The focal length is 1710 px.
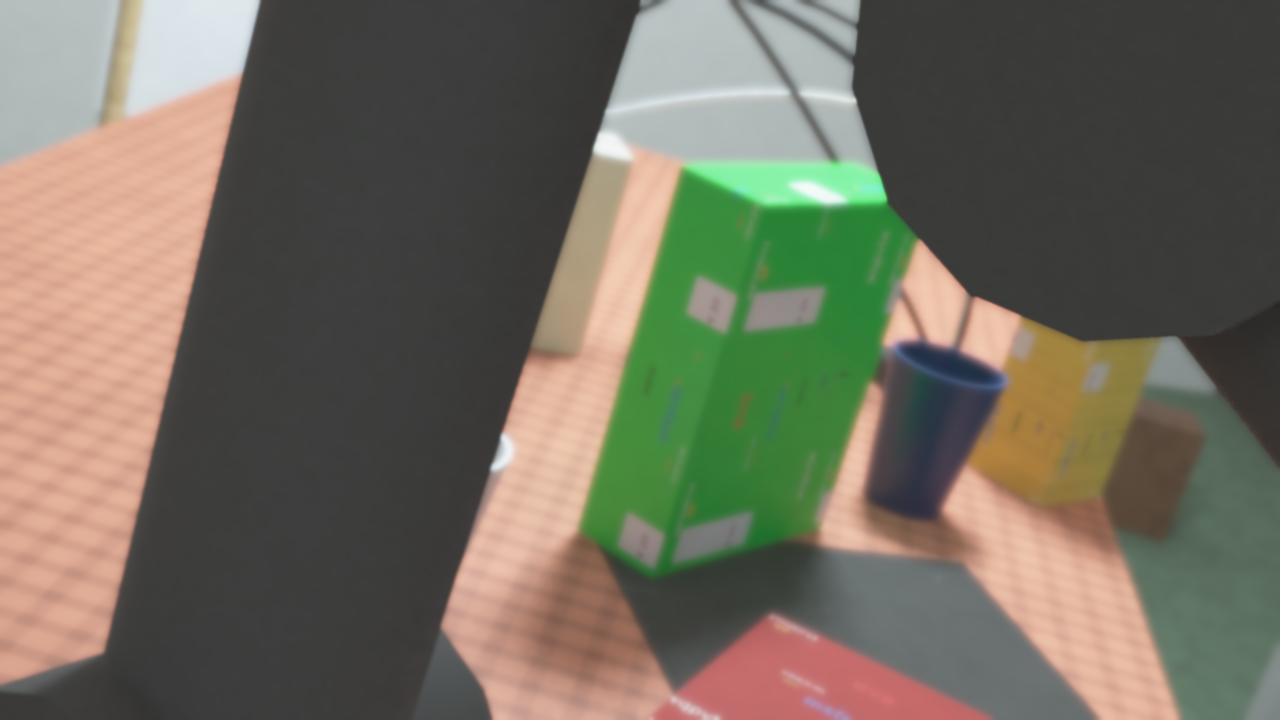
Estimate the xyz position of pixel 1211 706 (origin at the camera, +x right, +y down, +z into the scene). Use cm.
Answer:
(96.2, 58.3, 287.1)

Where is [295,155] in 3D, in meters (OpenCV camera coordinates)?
(-0.059, -0.035, 0.292)

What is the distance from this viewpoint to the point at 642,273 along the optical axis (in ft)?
4.78

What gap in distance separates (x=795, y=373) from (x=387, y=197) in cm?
66.2

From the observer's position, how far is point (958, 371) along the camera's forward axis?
1.12 metres

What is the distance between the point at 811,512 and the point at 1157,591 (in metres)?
2.46

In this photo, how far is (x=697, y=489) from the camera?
2.993 ft

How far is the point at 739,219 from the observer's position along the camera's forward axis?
2.812ft

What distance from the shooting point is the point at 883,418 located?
1.09 metres

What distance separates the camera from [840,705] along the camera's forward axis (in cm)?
80.1

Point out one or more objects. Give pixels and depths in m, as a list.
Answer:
- box [746, 362]: 0.896 m

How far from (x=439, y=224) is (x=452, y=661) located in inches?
5.26

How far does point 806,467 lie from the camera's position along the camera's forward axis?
99.4 cm

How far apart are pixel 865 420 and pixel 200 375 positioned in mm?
973

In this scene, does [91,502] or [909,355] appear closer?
[91,502]

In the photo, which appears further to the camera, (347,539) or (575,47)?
(347,539)

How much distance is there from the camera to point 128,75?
79.21 inches

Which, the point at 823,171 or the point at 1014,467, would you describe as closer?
the point at 823,171
